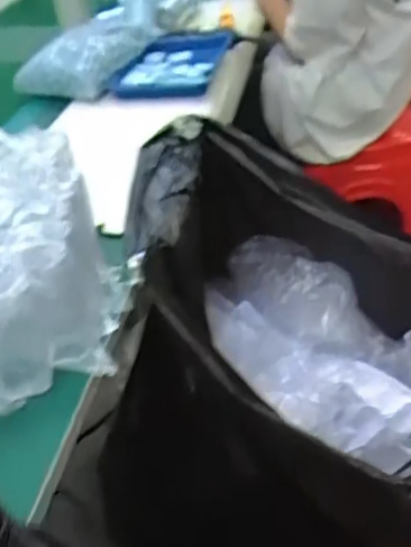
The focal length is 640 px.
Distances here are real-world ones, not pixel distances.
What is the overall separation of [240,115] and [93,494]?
0.805 m

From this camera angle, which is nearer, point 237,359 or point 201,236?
point 237,359

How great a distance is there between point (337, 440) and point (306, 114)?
2.607 feet

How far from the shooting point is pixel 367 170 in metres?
1.414

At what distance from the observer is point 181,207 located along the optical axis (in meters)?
0.723

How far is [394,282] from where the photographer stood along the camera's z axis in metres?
0.818

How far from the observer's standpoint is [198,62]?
1.060 m

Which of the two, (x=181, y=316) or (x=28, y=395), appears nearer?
(x=28, y=395)

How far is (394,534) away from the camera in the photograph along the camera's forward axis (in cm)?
70.7

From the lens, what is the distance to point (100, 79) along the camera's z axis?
0.977 m

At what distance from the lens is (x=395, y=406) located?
770mm

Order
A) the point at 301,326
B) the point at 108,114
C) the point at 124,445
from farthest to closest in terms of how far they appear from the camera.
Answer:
the point at 124,445 > the point at 108,114 > the point at 301,326

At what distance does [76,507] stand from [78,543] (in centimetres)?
6.2

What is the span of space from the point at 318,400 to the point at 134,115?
504 mm

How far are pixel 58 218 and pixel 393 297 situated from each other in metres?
0.478

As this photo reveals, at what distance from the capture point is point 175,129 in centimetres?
83.6

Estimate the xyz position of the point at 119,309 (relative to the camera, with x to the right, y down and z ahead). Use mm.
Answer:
(-79, 33, 588)

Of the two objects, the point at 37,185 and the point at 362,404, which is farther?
the point at 362,404

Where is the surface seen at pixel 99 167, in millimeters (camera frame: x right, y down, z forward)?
(-178, -177, 1075)

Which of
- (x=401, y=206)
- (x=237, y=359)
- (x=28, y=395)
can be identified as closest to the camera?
(x=28, y=395)

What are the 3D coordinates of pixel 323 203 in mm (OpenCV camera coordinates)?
(155, -91, 849)

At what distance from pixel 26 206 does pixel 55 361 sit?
0.441 feet

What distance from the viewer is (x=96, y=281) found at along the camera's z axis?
0.576m
